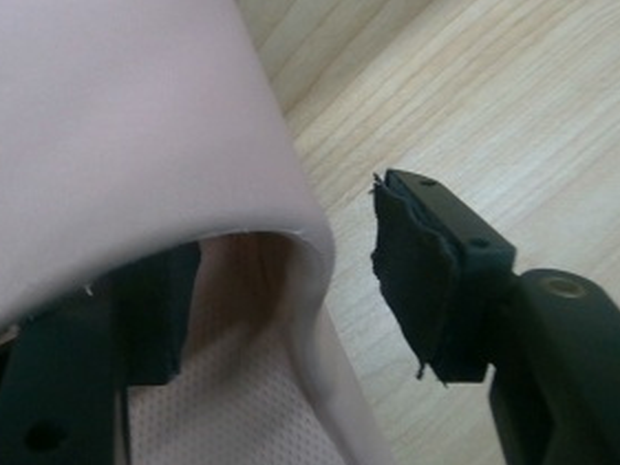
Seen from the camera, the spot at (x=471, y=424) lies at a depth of 14.7 cm.
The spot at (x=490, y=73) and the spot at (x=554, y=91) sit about 2.1 cm from each other.
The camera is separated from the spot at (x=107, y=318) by 6.8 cm.
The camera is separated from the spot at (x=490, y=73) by 15.2 cm.
